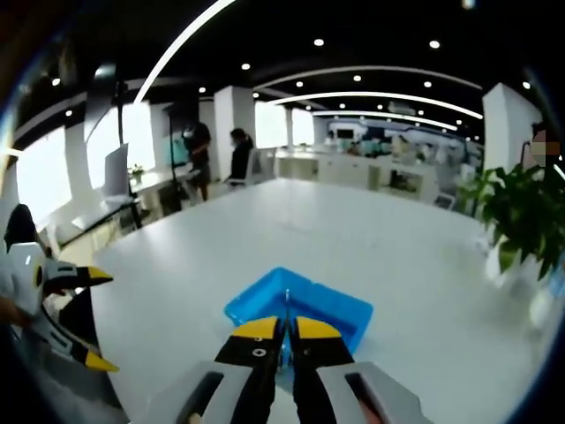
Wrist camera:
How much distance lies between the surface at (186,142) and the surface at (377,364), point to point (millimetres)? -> 1927 mm
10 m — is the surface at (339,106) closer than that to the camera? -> yes
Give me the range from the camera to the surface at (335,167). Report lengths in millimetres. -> 2507 mm
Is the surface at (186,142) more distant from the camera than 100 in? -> no
